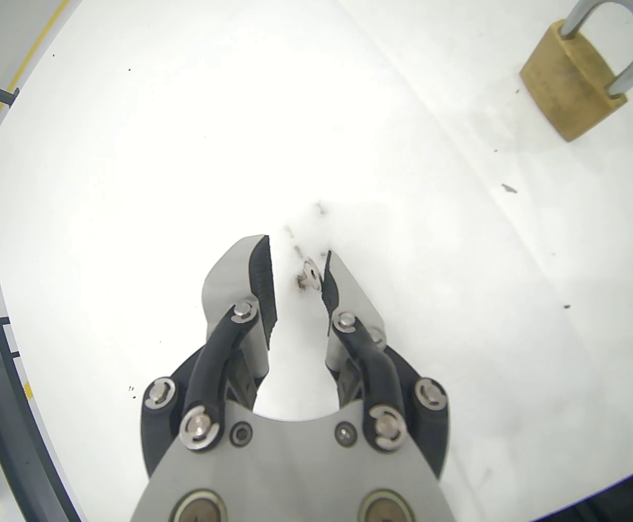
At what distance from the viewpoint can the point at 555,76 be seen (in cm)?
10.6

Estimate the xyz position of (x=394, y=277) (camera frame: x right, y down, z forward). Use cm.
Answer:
(4.4, 0.9, 14.1)

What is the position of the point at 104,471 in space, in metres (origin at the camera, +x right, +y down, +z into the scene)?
(-0.202, 0.203, 0.202)

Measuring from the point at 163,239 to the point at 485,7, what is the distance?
25.8 centimetres

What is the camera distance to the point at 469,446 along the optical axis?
130 mm

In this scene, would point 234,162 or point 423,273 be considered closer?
point 423,273

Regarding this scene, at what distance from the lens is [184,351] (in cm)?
17.8

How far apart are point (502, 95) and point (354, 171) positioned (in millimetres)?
86

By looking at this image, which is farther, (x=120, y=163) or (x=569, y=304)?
(x=120, y=163)

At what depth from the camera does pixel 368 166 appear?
146 millimetres

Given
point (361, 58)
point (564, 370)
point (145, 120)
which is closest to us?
point (564, 370)

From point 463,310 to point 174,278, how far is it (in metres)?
0.19

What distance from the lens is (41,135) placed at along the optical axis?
23.2 cm

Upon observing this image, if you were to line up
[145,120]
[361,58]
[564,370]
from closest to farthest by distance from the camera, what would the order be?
1. [564,370]
2. [361,58]
3. [145,120]

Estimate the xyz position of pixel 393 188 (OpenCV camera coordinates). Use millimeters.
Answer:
(44, -41, 142)

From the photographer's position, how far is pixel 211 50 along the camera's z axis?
6.87 inches

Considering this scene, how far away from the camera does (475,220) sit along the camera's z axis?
13.2cm

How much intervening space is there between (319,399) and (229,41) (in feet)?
0.84

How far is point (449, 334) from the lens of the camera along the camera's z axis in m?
0.13

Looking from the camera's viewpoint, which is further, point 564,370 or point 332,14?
point 332,14

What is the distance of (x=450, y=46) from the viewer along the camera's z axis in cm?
13.5

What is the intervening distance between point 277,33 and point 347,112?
0.08 metres

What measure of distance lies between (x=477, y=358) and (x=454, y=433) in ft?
0.14
